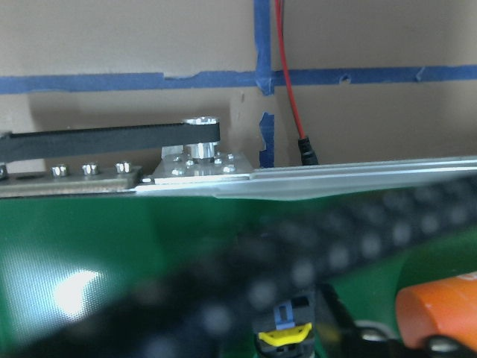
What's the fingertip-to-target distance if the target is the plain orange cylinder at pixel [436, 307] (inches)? I estimate 3.0 in.
